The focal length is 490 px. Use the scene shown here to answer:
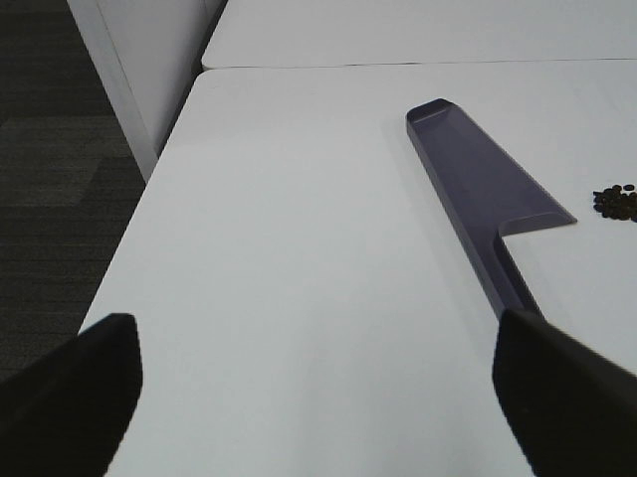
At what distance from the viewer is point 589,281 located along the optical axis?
1.367ft

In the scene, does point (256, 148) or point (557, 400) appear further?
point (256, 148)

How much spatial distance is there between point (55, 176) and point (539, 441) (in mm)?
1839

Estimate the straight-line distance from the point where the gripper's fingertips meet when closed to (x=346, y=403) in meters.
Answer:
0.26

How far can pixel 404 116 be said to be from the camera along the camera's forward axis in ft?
1.89

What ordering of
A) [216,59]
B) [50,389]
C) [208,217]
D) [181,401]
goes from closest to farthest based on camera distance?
[50,389] < [181,401] < [208,217] < [216,59]

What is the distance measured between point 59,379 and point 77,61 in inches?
94.53

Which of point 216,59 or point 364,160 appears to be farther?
point 216,59

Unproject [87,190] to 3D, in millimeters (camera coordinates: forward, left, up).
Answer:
(1623, 753, 88)

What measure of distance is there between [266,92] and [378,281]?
1.030 ft

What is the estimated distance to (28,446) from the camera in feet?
0.25

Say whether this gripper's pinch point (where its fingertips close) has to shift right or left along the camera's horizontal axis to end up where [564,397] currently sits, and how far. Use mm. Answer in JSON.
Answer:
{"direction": "right", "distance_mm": 46}

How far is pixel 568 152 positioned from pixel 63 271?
1.34 metres

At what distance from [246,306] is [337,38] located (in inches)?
17.39

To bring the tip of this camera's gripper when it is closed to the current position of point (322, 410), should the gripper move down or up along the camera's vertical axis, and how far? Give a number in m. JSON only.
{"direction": "down", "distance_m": 0.109}

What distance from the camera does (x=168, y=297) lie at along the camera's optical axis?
43.1cm

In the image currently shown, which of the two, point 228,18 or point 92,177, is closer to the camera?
point 228,18

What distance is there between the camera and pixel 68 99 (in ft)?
6.46

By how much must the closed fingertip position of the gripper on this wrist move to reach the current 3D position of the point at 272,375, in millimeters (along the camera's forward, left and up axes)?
(258, 34, -90)

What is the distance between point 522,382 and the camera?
0.355 ft

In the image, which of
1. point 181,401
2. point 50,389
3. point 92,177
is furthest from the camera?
point 92,177

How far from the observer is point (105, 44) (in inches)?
18.68

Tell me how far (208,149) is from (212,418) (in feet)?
1.00

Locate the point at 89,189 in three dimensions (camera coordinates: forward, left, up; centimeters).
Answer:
(162.6, 74.8, 9.1)

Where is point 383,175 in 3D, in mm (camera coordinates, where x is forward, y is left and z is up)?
(515, -70, 44)

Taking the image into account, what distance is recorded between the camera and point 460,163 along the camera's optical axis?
1.704 ft

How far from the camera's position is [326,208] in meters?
0.49
